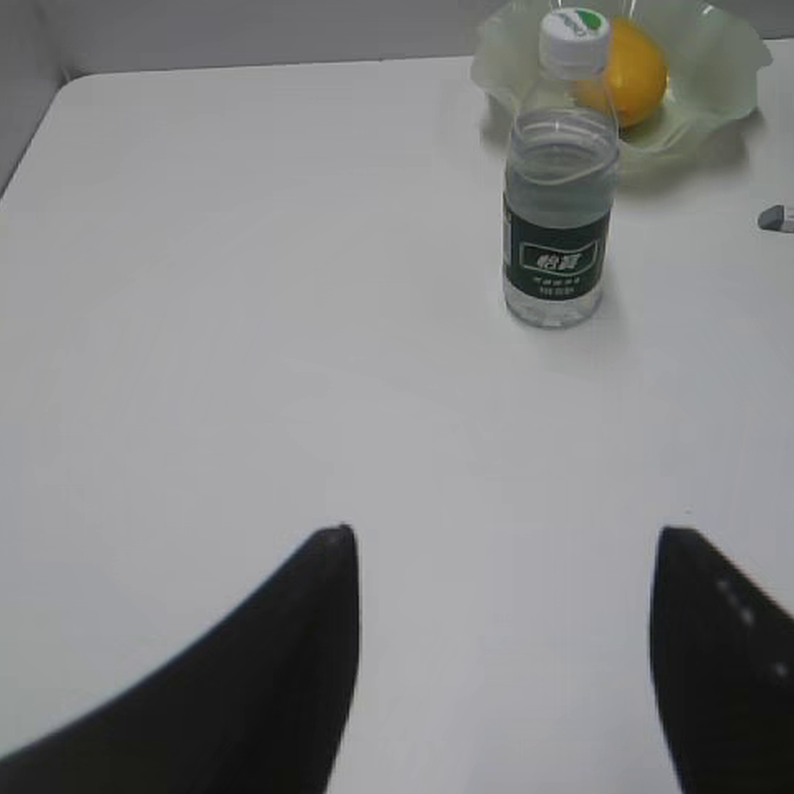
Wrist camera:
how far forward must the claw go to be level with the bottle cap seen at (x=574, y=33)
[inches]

12 inches forward.

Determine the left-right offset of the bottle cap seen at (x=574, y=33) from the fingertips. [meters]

0.04 meters right to line up with the bottle cap seen at (x=574, y=33).

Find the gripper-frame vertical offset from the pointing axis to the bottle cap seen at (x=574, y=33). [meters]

The gripper's vertical error to the bottle cap seen at (x=574, y=33), expressed in its own frame, is 0.08 meters up.

